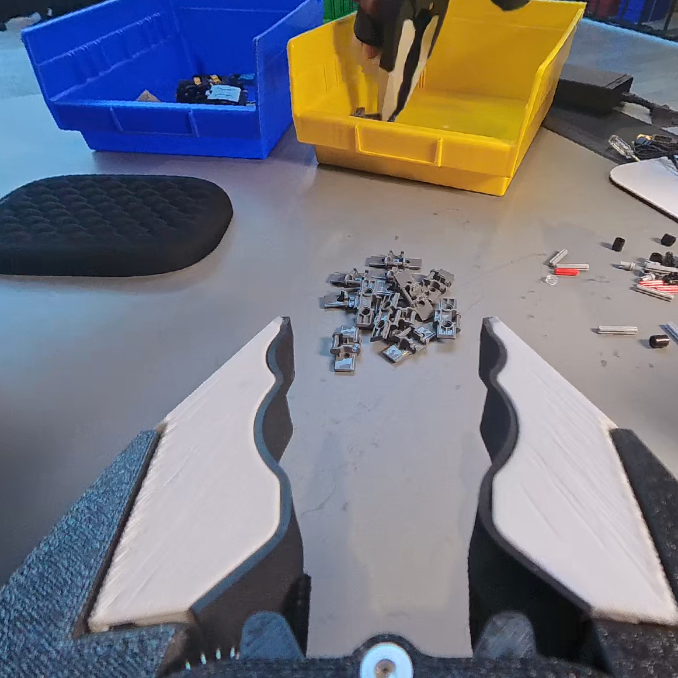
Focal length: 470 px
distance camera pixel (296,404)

Pixel (296,404) appears at a camera distance of 10.1 inches.

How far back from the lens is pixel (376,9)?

The distance from the camera to pixel (376,9) is 16.7 inches.

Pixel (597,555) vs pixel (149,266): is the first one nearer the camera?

Yes.

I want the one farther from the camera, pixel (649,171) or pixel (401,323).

Between pixel (649,171) and pixel (401,323), the object deeper in the scene is pixel (649,171).

